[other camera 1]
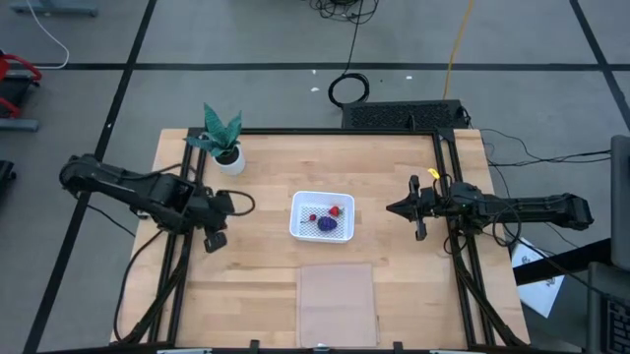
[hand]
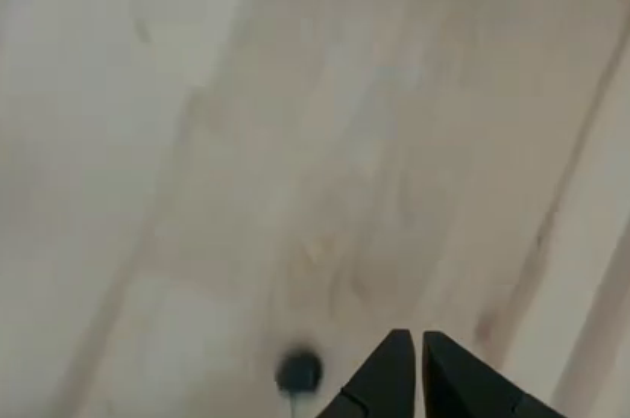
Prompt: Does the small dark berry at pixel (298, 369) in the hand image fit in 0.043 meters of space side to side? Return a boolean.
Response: true

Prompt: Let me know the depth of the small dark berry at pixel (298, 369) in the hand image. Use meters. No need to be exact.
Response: 0.25 meters or so.

